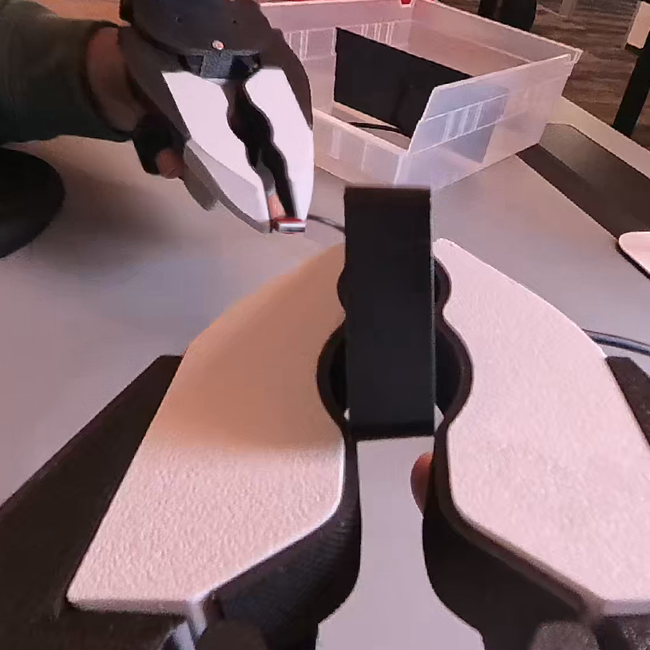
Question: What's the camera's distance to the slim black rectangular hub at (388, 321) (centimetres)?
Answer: 8 centimetres.

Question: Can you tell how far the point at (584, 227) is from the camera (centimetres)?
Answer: 52 centimetres.

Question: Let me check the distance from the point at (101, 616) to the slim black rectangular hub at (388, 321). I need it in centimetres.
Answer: 4 centimetres.

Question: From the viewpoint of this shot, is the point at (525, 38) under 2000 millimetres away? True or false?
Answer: True.

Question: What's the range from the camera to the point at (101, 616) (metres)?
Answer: 0.07 metres.

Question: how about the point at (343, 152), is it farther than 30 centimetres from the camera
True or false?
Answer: True.

